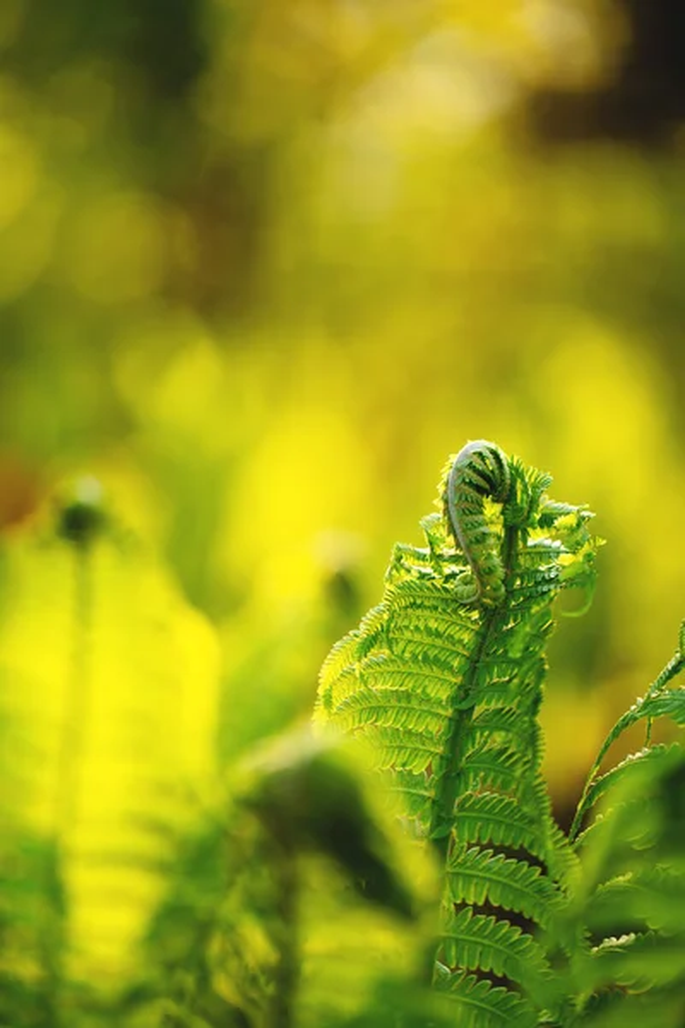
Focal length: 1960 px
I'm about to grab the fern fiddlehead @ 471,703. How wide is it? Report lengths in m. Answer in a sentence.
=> A gripper closing on the fern fiddlehead @ 471,703 needs an opening of about 0.100 m.
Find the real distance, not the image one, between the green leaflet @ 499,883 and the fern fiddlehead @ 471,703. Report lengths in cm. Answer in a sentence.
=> A straight line from the green leaflet @ 499,883 to the fern fiddlehead @ 471,703 would be 8.0 cm long.
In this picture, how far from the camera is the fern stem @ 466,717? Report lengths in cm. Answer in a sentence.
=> The fern stem @ 466,717 lies at roughly 89.0 cm from the camera.
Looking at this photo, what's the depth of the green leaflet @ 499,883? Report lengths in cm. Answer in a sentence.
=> From the viewpoint of this photo, the green leaflet @ 499,883 is 86.9 cm away.
